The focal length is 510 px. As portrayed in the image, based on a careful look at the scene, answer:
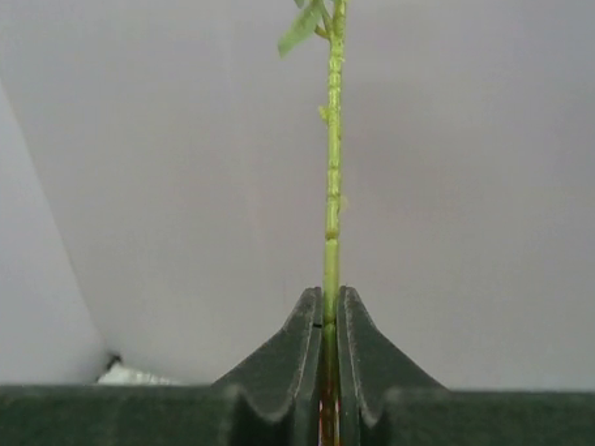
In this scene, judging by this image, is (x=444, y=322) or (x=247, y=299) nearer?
(x=444, y=322)

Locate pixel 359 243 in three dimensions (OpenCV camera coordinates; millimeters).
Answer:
(76, 25, 621)

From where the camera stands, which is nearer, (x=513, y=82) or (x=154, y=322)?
(x=513, y=82)

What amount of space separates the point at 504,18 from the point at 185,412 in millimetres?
502

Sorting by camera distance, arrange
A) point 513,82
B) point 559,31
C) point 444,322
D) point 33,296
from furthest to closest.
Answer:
point 33,296, point 444,322, point 513,82, point 559,31

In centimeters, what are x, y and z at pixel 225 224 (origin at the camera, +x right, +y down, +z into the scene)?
(-9.7, 0.3, 70.6)

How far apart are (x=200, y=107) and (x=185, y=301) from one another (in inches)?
12.42

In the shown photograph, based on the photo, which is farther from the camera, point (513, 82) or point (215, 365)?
point (215, 365)

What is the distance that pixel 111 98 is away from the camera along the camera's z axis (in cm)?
70.0

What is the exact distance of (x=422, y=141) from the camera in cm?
53.4

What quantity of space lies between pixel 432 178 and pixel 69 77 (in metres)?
0.51

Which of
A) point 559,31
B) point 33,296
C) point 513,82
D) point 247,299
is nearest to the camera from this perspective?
point 559,31

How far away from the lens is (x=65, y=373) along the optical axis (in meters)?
0.90

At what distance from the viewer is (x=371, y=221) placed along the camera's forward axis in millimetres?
601

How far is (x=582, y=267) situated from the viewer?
20.14 inches

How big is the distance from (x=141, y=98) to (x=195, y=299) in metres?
0.30

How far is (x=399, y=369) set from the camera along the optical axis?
8.5cm

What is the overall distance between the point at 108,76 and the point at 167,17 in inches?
5.10

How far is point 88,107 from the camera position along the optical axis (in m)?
0.72

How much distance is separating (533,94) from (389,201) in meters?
0.19

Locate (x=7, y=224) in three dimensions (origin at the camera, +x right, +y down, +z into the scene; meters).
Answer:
(-0.429, 0.003, 0.789)

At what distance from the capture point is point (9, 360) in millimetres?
809

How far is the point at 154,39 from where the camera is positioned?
63.1 cm
